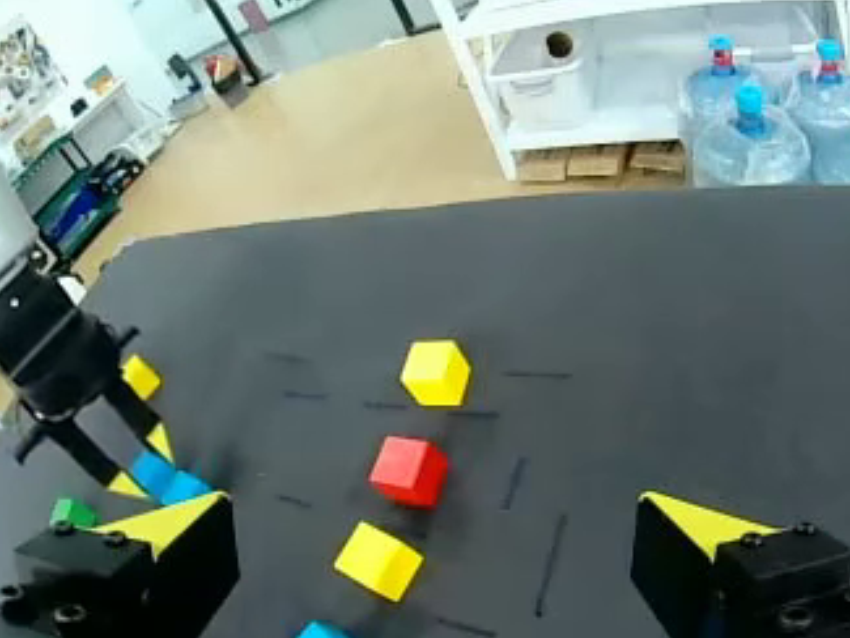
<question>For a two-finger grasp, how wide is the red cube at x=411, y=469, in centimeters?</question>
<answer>3.9</answer>
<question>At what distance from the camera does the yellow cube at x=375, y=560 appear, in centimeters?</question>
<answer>26.6</answer>
